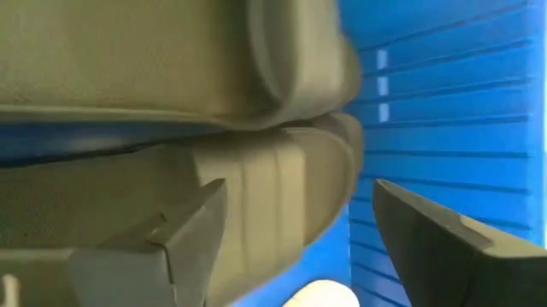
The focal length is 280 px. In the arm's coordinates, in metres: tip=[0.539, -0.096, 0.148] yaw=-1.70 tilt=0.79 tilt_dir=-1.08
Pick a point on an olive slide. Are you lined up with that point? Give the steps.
Olive slide: pixel (257, 196)
Going straight down, the gripper lands at: (225, 190)
Offset right in the picture ≈ 0.023 m
Offset up in the picture ≈ -0.004 m
Picture right, in the arm's axes = (cos(yaw), sin(yaw)) = (cos(-1.70), sin(-1.70)) = (-0.129, -0.992)
Picture up, in the arm's axes = (-sin(yaw), cos(yaw)) = (0.992, -0.129)
Move = offset right × picture right + offset up × picture up = 0.023 × (-0.129, -0.992) + (-0.004) × (0.992, -0.129) = (-0.007, -0.022) m
Target = tip + move = (0.539, -0.096) + (-0.007, -0.022) = (0.532, -0.118) m
Length of the move = √((-0.007)² + (-0.022)²) = 0.023 m
Lined up (within 0.02 m)? 0.023 ≥ 0.02, so no
